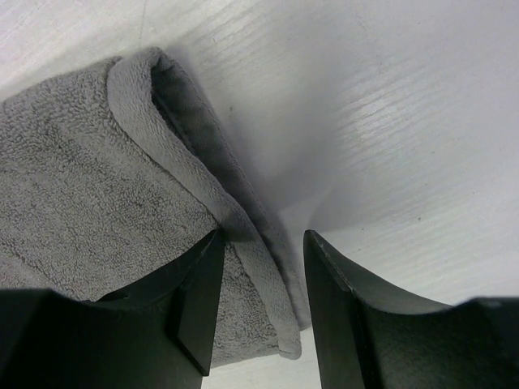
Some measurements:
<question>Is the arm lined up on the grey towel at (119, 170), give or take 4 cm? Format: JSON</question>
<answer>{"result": false}</answer>
